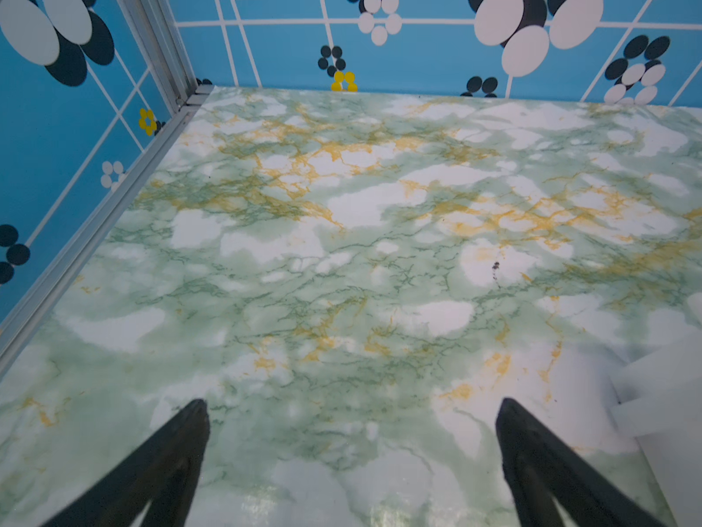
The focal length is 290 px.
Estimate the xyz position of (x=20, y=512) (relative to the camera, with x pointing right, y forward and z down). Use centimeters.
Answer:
(-17.0, 15.8, 11.9)

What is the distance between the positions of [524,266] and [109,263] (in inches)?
13.23

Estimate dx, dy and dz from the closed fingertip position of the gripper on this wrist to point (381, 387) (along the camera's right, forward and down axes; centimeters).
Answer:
(2.0, 9.1, 2.6)

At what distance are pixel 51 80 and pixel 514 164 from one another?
0.446 meters

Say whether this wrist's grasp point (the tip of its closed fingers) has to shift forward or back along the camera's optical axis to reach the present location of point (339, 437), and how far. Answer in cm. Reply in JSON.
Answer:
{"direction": "forward", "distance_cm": 7.7}

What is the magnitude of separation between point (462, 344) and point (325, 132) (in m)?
0.257

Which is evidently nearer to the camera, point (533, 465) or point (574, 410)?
point (533, 465)

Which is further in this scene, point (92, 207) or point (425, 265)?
point (92, 207)

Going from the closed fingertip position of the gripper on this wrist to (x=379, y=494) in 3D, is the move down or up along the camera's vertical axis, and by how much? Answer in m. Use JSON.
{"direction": "down", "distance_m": 0.067}

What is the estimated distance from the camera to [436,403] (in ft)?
0.601

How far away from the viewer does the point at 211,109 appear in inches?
14.55

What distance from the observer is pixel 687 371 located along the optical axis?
0.136 metres

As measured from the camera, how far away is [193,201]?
0.912 ft

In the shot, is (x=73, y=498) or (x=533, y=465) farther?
(x=73, y=498)

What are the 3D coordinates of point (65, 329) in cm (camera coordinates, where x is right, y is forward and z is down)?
(-20.3, 21.1, 4.3)

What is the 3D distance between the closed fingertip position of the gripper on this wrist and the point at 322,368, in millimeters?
101

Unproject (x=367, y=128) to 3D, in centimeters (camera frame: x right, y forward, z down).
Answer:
(2.0, 34.1, -14.9)

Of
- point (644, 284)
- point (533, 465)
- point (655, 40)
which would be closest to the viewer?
point (533, 465)

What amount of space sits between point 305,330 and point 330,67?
34.6 cm

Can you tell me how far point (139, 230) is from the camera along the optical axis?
0.851ft

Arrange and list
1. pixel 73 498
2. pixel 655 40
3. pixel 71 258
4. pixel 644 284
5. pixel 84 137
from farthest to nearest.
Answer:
1. pixel 655 40
2. pixel 84 137
3. pixel 71 258
4. pixel 644 284
5. pixel 73 498

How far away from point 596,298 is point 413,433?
0.541ft

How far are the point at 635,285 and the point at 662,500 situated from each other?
13.1 centimetres

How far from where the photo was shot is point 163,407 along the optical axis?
183 millimetres

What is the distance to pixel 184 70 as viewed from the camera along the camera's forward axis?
0.384 m

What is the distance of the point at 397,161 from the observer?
30.6 centimetres

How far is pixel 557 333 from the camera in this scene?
20.6 cm
